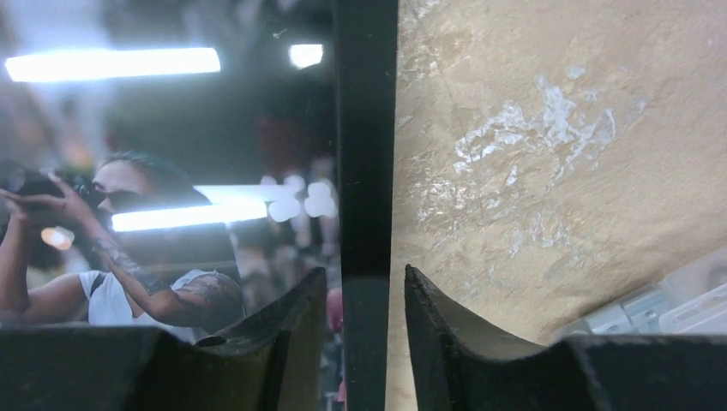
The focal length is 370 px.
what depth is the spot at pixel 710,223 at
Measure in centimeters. Looks like 17.8 centimeters.
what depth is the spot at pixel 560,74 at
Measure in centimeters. Looks like 14.2 centimeters.
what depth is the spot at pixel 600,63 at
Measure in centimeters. Looks like 14.2 centimeters.
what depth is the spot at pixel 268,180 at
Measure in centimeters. Looks like 14.2 centimeters.
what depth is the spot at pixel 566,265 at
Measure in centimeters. Looks like 18.3 centimeters.
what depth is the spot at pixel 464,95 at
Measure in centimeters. Looks like 14.4 centimeters.
